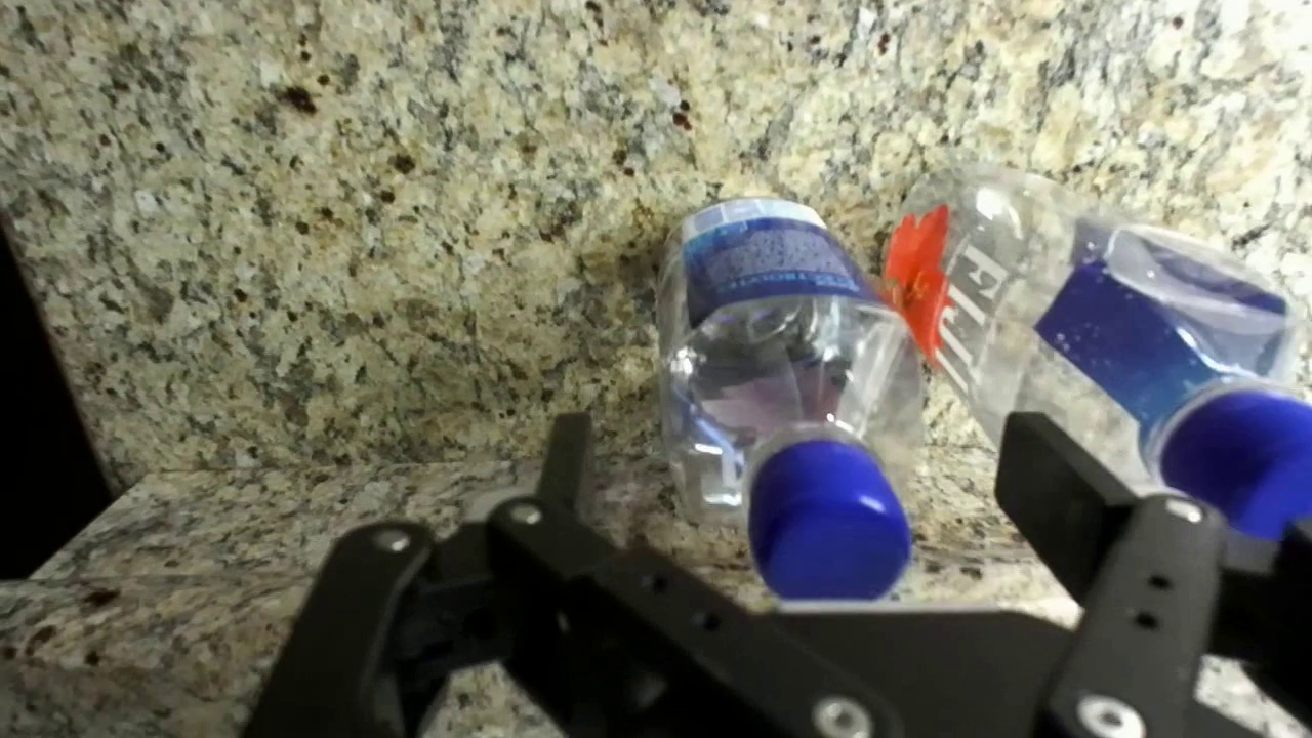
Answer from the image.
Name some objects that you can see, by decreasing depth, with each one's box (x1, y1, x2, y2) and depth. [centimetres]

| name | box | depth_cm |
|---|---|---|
| clear plastic water bottle | [658, 199, 922, 599] | 17.9 |
| clear plastic water bottle | [885, 166, 1312, 537] | 16.0 |

